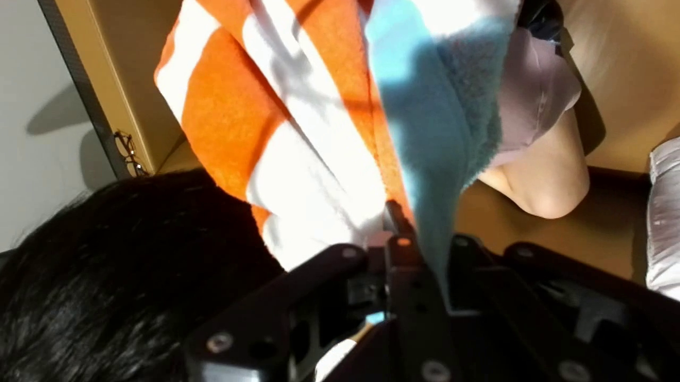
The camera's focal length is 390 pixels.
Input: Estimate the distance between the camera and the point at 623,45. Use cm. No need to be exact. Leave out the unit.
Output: 67
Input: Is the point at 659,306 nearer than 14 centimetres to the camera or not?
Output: yes
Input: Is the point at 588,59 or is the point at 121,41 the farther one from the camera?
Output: point at 121,41
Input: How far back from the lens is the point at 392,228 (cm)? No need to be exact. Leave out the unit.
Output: 15
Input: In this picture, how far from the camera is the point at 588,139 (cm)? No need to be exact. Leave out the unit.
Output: 78
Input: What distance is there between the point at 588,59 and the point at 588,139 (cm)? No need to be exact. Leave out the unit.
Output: 16
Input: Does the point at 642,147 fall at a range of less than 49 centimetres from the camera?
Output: no
